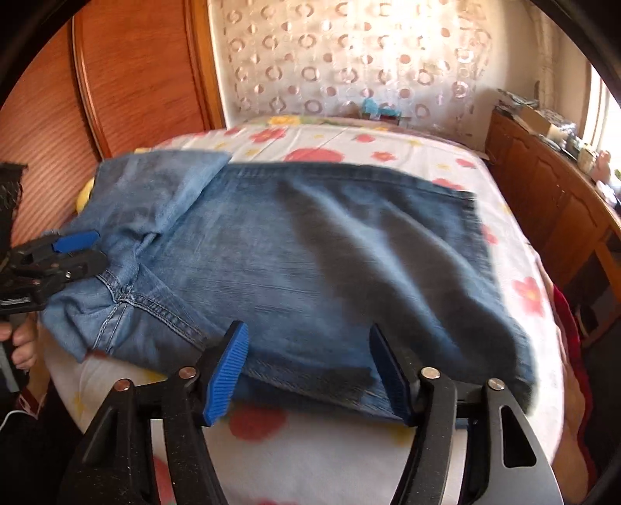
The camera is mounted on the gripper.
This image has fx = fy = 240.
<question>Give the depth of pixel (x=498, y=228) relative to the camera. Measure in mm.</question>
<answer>227</answer>
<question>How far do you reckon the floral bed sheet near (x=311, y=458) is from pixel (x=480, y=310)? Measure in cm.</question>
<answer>14.9</answer>
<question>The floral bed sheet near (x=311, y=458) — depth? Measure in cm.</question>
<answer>11.9</answer>
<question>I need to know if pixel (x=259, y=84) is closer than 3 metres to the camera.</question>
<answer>yep</answer>
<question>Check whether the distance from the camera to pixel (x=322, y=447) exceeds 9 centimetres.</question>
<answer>yep</answer>
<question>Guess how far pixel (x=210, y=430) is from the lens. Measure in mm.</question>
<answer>129</answer>
